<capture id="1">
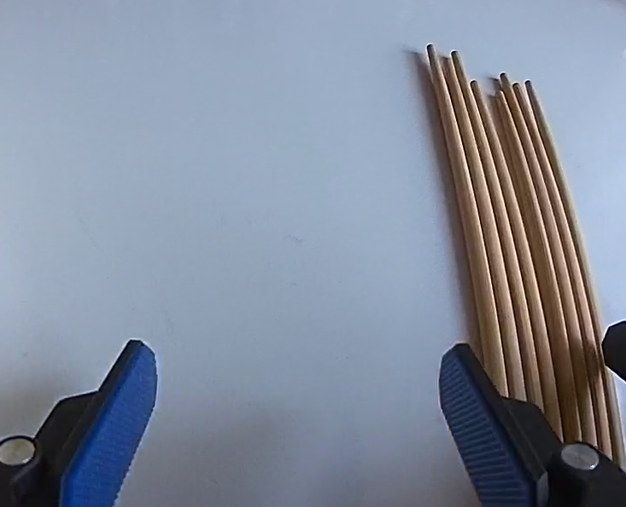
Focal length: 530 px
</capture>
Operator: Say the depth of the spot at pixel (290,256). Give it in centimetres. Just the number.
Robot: 17.7
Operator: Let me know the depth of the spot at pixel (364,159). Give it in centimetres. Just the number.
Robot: 20.5
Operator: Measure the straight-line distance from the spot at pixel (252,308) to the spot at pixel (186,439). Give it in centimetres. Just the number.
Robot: 4.7
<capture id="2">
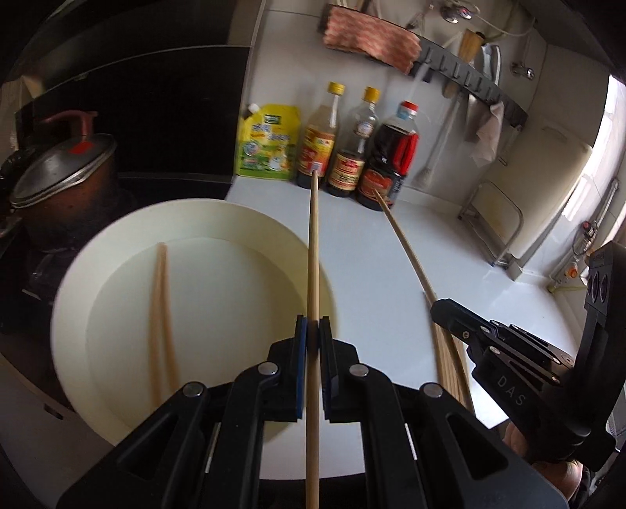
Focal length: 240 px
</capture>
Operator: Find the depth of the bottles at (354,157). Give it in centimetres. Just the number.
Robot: 47.2
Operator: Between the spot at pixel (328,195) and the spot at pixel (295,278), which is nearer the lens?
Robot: spot at pixel (295,278)
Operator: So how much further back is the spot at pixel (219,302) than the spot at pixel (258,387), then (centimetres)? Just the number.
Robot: 18.4
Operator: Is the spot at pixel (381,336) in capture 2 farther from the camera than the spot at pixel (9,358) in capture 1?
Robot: yes
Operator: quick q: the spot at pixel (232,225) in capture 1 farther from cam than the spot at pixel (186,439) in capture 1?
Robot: yes
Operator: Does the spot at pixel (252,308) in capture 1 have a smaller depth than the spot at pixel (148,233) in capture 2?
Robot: yes
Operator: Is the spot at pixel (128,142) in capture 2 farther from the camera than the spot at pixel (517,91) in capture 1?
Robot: yes
